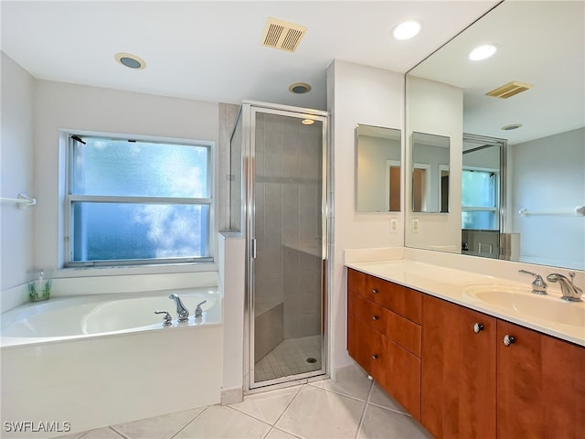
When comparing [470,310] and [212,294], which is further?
[212,294]

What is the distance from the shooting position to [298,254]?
201 cm

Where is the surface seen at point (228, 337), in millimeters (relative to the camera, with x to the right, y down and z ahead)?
(-420, 777, 1729)

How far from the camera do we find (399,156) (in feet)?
6.96

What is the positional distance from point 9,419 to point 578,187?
3069 mm

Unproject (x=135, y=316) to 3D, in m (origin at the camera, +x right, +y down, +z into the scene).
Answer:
(-1.37, 0.85, 2.28)

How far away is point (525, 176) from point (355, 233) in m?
1.02

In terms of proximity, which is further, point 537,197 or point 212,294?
point 212,294

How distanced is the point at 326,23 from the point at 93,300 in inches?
107

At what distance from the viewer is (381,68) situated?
2.05m

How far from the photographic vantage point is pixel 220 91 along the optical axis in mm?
2402

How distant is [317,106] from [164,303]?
2.40 m

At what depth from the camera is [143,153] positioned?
2572mm

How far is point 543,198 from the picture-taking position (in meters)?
1.31

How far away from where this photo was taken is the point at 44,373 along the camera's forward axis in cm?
145

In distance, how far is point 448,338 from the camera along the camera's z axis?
115 cm

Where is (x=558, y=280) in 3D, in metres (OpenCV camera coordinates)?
(1.14, 0.26, 1.12)

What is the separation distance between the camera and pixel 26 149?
2.08 metres

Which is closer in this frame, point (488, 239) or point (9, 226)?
point (488, 239)

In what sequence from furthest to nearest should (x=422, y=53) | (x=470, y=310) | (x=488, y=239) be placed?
(x=422, y=53), (x=488, y=239), (x=470, y=310)

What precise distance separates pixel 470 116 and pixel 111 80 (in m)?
2.79

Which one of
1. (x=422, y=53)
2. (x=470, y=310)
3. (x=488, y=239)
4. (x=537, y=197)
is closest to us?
(x=470, y=310)

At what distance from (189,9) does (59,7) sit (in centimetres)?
72
